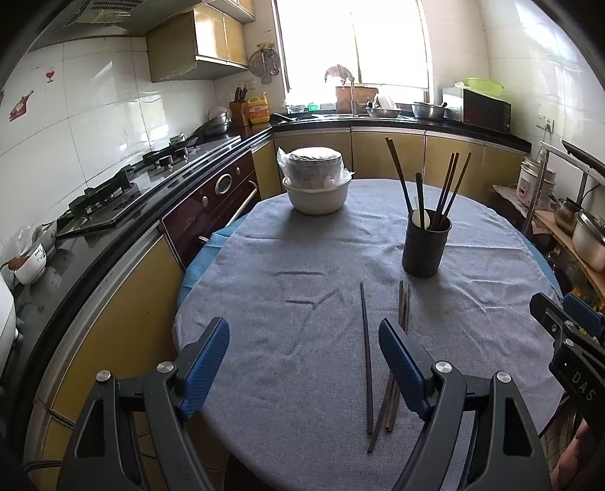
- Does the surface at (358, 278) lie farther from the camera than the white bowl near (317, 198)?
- no
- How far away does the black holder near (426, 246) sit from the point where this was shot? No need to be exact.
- roughly 0.34m
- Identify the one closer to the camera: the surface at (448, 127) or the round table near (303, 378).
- the round table near (303, 378)
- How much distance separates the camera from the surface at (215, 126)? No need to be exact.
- roughly 1.23m
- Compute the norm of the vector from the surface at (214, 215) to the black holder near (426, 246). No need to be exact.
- roughly 0.54m
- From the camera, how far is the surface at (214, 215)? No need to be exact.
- roughly 0.62m
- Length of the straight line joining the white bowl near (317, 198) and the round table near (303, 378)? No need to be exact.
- roughly 0.41m
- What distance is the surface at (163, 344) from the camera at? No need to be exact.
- roughly 0.40m
